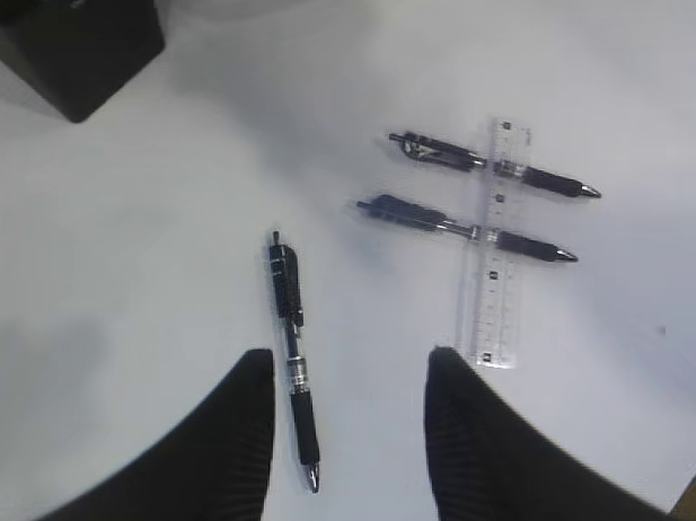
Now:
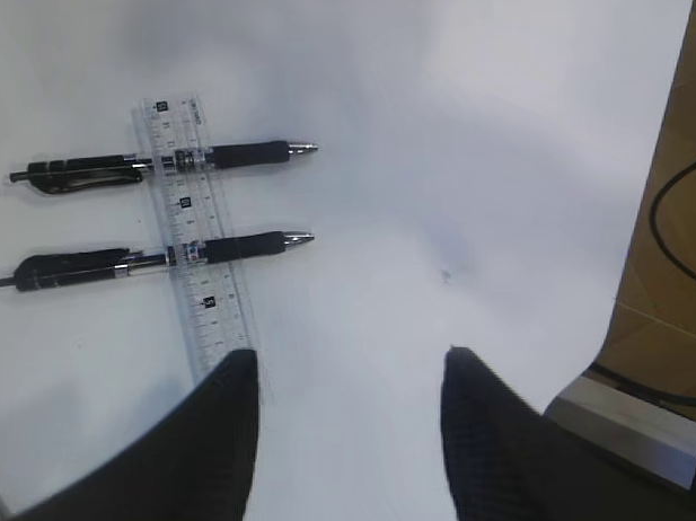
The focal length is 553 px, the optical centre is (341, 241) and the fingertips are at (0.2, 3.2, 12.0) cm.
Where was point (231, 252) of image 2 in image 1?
[517, 246]
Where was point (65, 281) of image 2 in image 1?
[401, 222]
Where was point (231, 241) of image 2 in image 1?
[520, 239]
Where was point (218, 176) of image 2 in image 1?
[527, 189]
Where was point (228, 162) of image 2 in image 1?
[536, 182]
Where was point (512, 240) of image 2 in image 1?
out of view
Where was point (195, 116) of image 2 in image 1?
[527, 141]
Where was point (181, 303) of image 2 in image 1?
[474, 268]
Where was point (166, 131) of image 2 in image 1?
[503, 144]
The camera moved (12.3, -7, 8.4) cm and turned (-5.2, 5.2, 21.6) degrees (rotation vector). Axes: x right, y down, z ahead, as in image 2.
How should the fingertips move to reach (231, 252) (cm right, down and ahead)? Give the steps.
In image 1: (517, 246)
Lens distortion: small
Corrected for the turn = (517, 246) rotated by (5.2, -5.2, -21.6) degrees = (446, 142)
Parallax in x = 446 − 231 = 215 px
Pixels from centre = 446 − 341 = 105 px
Depth = (focal length × move right − pixels from centre × move ahead) ÷ parallax = (553 × 12.3 − 105 × 8.4) ÷ 215 = (6801.9 − 882) ÷ 215 = 5919.9 ÷ 215 = 27.5 cm
Right of the camera = (x − centre x) × depth ÷ focal length = (231 − 341) × 27.5 ÷ 553 = -5.5 cm
Down from the camera = (y − centre y) × depth ÷ focal length = (252 − 241) × 27.5 ÷ 553 = 0.5 cm
From the fingertips = (right, down, depth) − fingertips = (-5.5, 0.5, 27.5) − (0.2, 3.2, 12.0) = (-5.7, -2.7, 15.5) cm
Is that point where the fingertips would close? no
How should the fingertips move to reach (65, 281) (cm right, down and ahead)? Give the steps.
In image 1: (401, 222)
Lens distortion: small
Corrected for the turn = (401, 222) rotated by (5.2, -5.2, -21.6) degrees = (331, 161)
Parallax in x = 331 − 65 = 266 px
Pixels from centre = 331 − 341 = -10 px
Depth = (focal length × move right − pixels from centre × move ahead) ÷ parallax = (553 × 12.3 − (-10) × 8.4) ÷ 266 = (6801.9 − (-84)) ÷ 266 = 6885.9 ÷ 266 = 25.9 cm
Right of the camera = (x − centre x) × depth ÷ focal length = (65 − 341) × 25.9 ÷ 553 = -12.9 cm
Down from the camera = (y − centre y) × depth ÷ focal length = (281 − 241) × 25.9 ÷ 553 = 1.9 cm
From the fingertips = (right, down, depth) − fingertips = (-12.9, 1.9, 25.9) − (0.2, 3.2, 12.0) = (-13.1, -1.3, 13.9) cm
Is that point where the fingertips would close? no
